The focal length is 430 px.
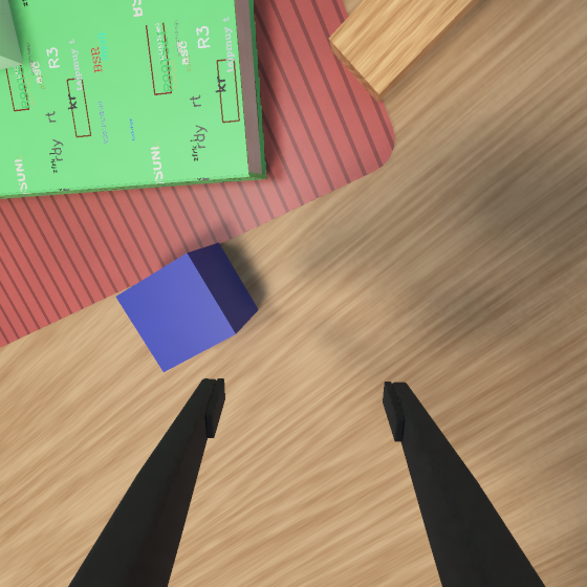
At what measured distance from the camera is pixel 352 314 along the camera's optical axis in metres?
0.224

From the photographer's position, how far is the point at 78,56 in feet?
0.597

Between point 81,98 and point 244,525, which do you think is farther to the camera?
point 244,525

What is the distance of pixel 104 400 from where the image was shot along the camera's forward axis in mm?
262

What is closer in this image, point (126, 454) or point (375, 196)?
point (375, 196)

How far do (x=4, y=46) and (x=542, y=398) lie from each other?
0.294 metres

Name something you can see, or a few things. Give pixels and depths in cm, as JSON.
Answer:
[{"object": "block", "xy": [189, 305], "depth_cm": 19.1}]

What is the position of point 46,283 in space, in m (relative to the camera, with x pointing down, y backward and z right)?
(-0.006, -0.249, -0.143)

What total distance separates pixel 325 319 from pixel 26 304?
6.99 inches

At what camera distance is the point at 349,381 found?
0.232 meters

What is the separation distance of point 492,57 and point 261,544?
0.292 m

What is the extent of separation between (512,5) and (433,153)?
0.066 metres

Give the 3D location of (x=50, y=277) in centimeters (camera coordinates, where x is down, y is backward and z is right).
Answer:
(-0.9, -24.7, -14.0)

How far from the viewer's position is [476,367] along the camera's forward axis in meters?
0.219

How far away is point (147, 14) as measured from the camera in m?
0.174

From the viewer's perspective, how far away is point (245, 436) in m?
0.251

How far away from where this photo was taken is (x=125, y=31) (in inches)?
6.95

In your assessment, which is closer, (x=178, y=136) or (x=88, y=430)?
(x=178, y=136)
